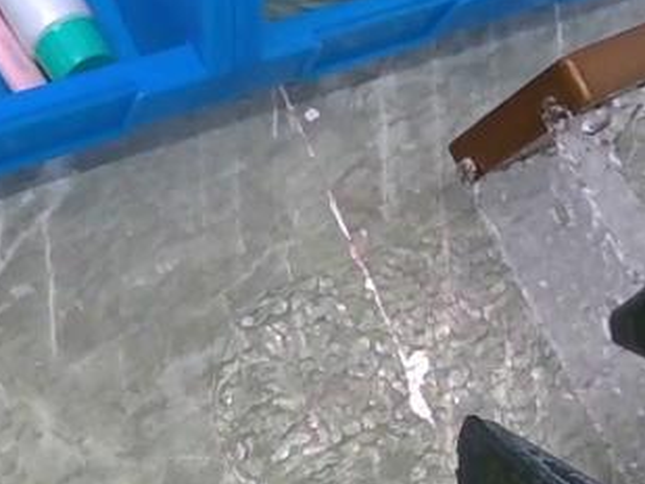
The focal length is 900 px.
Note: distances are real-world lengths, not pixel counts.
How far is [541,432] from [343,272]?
116 mm

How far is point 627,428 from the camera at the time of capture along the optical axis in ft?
1.27

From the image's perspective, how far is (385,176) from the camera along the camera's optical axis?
431 millimetres

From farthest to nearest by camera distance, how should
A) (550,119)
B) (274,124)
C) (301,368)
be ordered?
(274,124)
(301,368)
(550,119)

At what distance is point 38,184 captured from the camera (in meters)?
0.37

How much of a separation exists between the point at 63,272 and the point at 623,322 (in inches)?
8.43

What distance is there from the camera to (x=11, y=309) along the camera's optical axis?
349 mm

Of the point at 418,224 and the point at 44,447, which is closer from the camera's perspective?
the point at 44,447

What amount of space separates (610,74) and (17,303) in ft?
0.78

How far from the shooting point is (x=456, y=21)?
428 mm

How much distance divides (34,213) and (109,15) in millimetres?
97

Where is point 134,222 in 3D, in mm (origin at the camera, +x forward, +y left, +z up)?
(380, 80, 8)

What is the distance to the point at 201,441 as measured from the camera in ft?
1.18

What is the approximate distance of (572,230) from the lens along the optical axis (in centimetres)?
40.3

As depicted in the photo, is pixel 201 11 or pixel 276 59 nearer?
pixel 201 11

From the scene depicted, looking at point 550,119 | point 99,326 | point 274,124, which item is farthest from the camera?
point 274,124

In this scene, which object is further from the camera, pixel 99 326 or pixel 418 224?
pixel 418 224

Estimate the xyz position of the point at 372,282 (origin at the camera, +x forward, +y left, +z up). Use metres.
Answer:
(0.409, -0.022, -0.019)

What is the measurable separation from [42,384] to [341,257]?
143 mm

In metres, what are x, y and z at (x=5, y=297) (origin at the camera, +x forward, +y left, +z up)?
(0.350, 0.127, -0.022)

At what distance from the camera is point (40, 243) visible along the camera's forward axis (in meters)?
0.36

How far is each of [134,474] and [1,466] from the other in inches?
2.03

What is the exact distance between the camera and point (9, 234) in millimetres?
360
